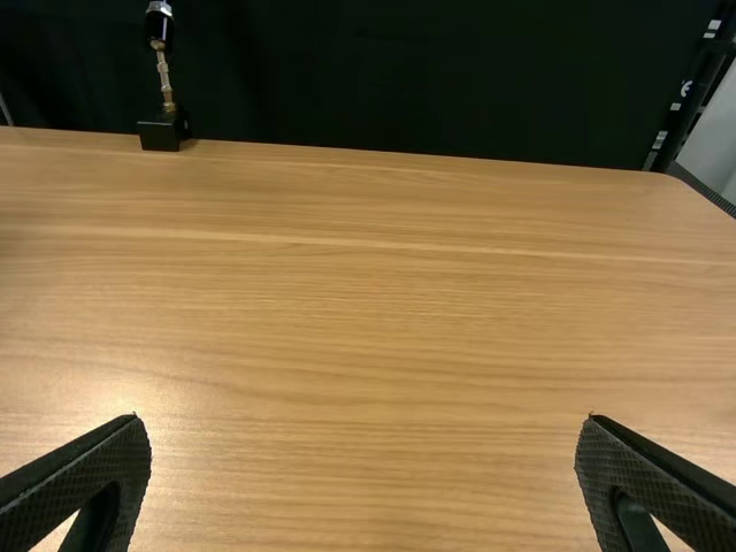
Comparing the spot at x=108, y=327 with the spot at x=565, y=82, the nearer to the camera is the spot at x=108, y=327.
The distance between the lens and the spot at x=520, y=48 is 71 cm.
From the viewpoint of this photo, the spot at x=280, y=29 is 69 cm away.
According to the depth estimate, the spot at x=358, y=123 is 78 cm from the camera.
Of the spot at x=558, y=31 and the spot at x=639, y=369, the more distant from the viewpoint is the spot at x=558, y=31.
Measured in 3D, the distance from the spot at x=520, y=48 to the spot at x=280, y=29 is 38 cm.
